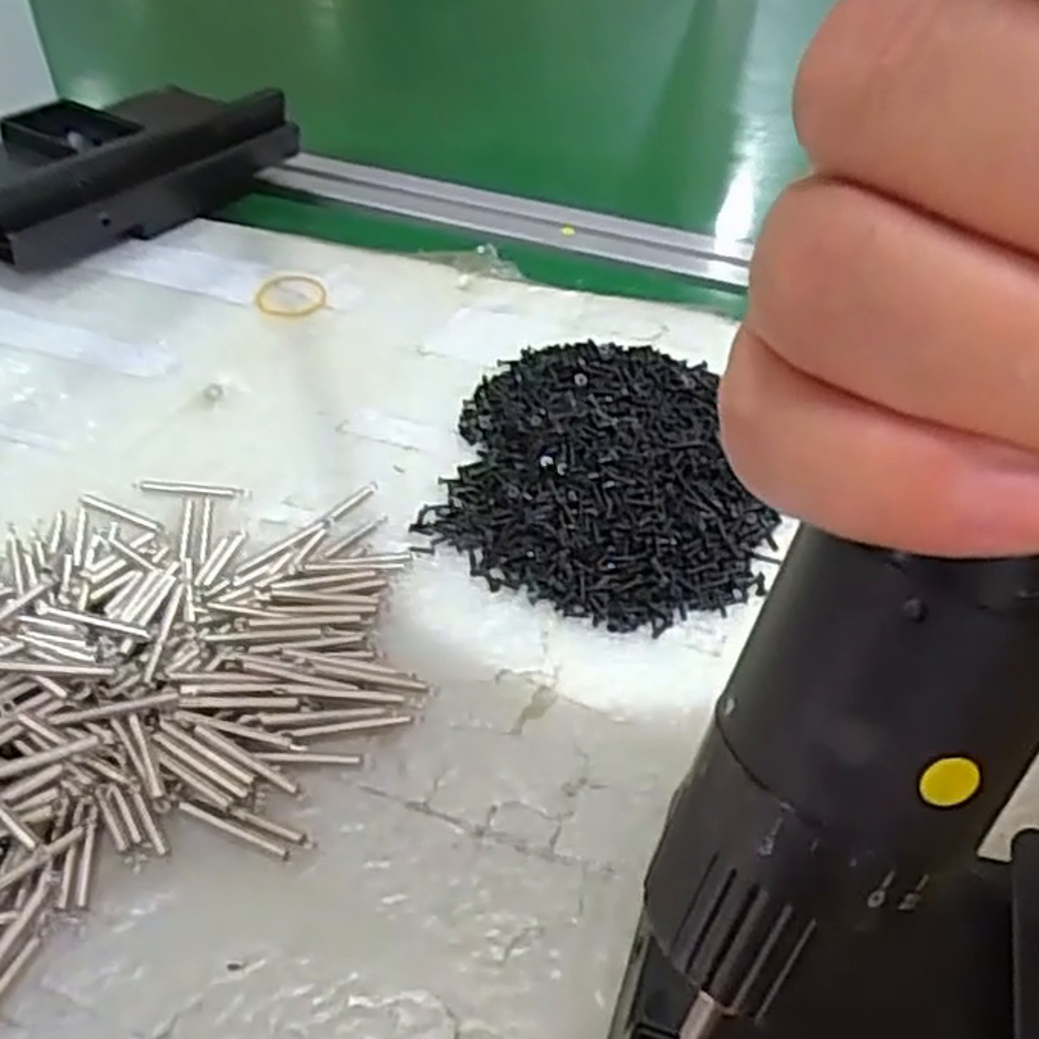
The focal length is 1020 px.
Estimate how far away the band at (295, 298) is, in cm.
42.6
